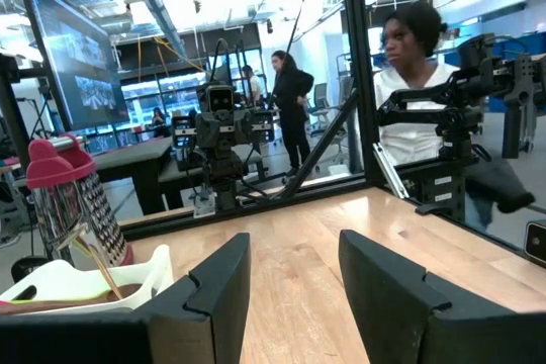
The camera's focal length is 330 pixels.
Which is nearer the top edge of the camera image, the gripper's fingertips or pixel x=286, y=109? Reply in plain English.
Pixel x=286, y=109 is nearer the top of the camera image than the gripper's fingertips.
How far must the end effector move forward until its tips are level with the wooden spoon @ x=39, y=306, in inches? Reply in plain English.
Measured along the approach axis, the fingertips are short of the wooden spoon @ x=39, y=306 by 7.4 in.
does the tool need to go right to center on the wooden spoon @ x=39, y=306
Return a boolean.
False
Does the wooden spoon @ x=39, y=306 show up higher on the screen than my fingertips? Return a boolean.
False.
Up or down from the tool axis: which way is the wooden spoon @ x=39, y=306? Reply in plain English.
To aim directly at the wooden spoon @ x=39, y=306, the end effector must shift, in its own frame, down.
